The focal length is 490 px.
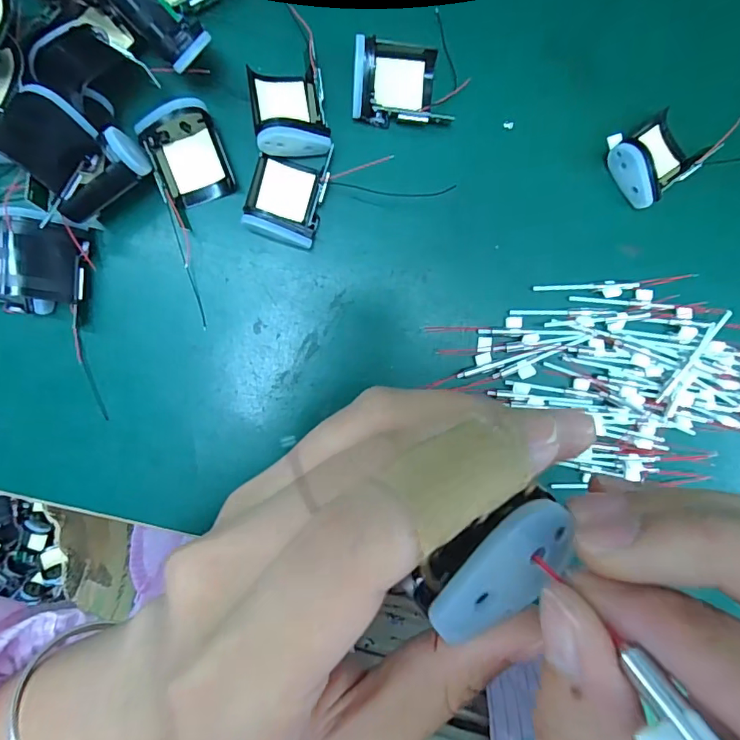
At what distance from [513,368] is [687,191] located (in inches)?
5.32

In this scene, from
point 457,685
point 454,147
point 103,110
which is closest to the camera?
point 457,685

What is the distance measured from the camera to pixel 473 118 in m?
0.261

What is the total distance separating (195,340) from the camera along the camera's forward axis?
0.844ft

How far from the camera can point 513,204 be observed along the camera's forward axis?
10.49 inches

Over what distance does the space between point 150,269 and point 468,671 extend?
0.236m

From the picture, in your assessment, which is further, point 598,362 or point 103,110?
point 598,362

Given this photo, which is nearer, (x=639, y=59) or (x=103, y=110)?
(x=103, y=110)

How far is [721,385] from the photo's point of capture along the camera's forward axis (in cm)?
27.6

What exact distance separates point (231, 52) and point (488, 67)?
134mm

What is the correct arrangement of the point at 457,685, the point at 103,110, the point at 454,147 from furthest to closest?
the point at 454,147 → the point at 103,110 → the point at 457,685

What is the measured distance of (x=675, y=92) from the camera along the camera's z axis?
266mm

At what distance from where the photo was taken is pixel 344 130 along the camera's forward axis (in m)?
0.255

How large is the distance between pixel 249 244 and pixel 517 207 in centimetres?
14.5

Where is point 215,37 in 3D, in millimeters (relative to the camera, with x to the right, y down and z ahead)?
(-78, -168, 248)

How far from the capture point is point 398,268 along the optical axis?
26.5 centimetres

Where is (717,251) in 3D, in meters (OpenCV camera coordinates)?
(0.194, -0.066, 0.274)

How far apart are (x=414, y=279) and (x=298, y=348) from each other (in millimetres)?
73

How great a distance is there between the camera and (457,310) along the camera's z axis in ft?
0.881

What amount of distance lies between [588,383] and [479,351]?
6.4 centimetres

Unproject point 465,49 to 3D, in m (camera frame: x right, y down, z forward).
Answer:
(0.050, -0.168, 0.257)

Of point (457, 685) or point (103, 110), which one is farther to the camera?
point (103, 110)

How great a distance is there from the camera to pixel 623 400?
0.269 meters
